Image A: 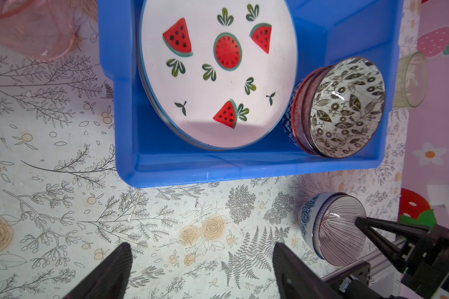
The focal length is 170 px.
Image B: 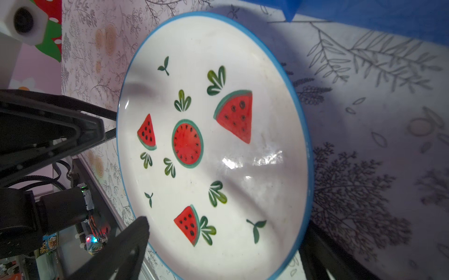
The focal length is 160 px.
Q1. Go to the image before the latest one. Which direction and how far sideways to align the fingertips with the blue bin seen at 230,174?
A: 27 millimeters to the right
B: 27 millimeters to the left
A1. A

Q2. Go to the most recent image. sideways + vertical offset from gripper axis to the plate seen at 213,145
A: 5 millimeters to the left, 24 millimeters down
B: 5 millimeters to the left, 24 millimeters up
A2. B

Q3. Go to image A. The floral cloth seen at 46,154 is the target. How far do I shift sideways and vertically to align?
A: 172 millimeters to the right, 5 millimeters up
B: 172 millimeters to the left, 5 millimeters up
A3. B

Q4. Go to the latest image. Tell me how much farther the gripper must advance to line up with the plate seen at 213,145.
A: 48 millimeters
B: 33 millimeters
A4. A

